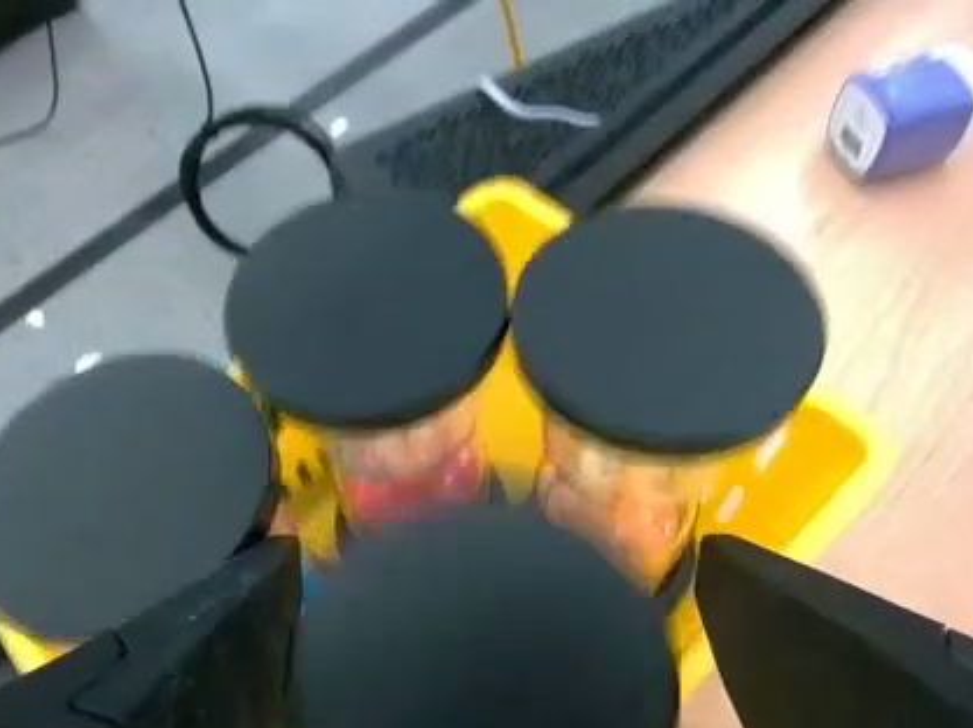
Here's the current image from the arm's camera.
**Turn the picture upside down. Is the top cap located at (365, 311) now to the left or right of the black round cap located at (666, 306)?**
right

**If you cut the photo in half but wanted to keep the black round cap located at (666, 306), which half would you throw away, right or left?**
left

